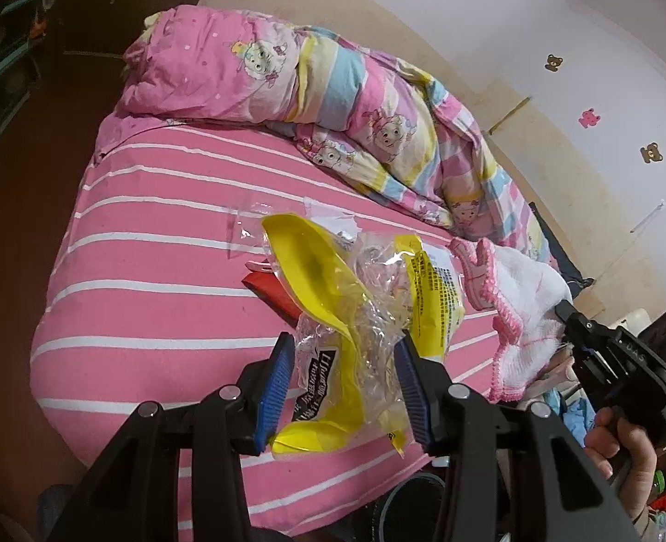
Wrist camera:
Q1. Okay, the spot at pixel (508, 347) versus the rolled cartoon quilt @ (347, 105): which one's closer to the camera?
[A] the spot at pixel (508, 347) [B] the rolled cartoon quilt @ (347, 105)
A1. A

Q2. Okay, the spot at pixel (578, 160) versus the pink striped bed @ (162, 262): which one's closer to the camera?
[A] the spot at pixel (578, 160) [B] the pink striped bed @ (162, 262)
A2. B

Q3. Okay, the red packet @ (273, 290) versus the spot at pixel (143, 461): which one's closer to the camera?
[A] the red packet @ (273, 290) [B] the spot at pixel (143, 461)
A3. B

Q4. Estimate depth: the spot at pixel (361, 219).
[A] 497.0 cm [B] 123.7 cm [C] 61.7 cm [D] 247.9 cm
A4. C

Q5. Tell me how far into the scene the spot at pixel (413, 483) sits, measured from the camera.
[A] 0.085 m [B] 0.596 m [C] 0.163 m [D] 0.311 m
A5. B

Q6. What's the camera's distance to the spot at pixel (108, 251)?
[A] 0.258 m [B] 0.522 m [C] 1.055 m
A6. A

